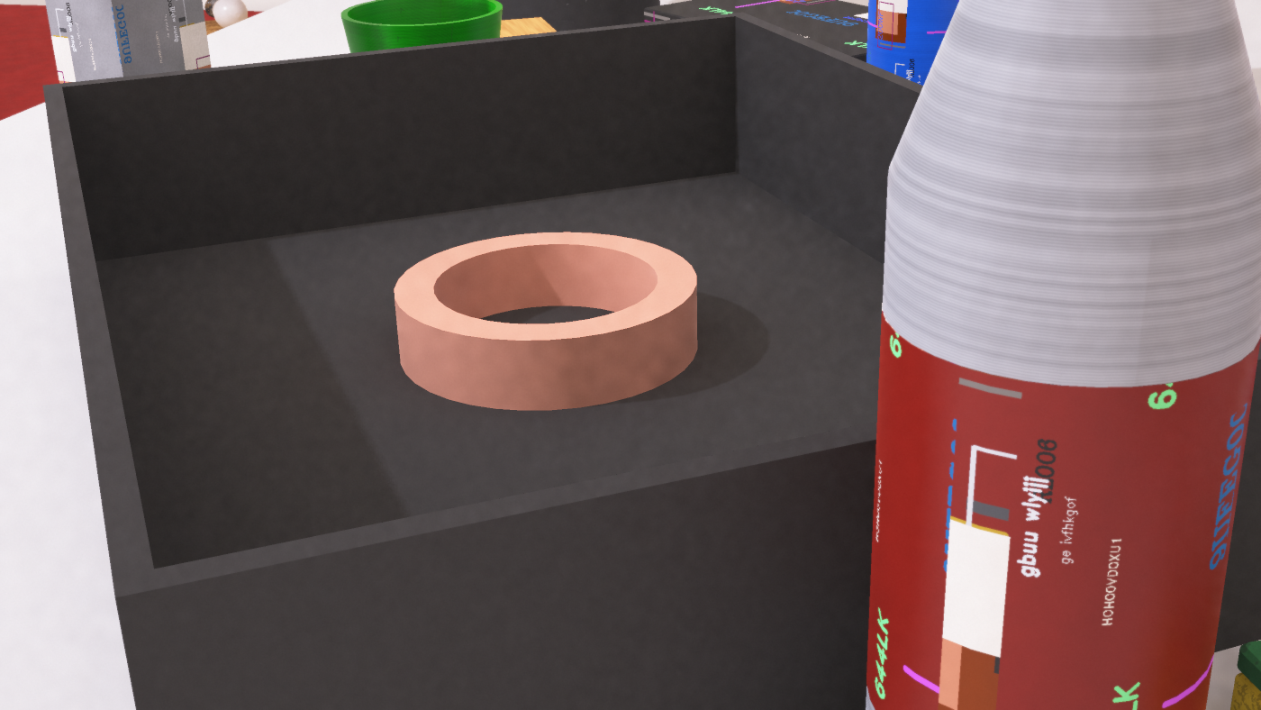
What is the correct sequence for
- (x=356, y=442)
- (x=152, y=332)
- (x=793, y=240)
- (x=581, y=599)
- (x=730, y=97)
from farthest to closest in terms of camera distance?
(x=730, y=97) > (x=793, y=240) > (x=152, y=332) > (x=356, y=442) > (x=581, y=599)

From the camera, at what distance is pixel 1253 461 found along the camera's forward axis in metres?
0.342

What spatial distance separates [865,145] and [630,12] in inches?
16.89

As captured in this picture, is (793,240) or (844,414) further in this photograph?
(793,240)

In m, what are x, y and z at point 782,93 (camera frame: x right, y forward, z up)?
(0.065, 0.656, 0.112)

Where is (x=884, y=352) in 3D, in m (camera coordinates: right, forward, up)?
(0.042, 0.254, 0.000)

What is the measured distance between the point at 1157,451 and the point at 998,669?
45 millimetres

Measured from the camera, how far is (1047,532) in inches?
9.34

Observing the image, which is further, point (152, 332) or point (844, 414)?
point (152, 332)

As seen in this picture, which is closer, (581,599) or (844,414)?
(581,599)

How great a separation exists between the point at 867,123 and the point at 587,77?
141 mm

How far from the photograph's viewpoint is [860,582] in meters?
0.313

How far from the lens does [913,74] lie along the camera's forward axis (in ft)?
2.278

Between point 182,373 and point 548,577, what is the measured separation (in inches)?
10.73

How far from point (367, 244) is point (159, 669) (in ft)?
1.266

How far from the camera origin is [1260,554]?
1.162 ft

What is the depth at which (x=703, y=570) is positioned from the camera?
298 millimetres

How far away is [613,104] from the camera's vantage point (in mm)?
681

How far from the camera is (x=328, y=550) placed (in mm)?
268

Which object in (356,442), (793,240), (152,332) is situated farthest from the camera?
(793,240)

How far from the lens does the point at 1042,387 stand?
0.229 metres

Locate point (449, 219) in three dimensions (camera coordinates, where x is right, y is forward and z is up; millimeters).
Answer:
(-78, 663, 58)

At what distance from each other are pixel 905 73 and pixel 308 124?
26.6 cm
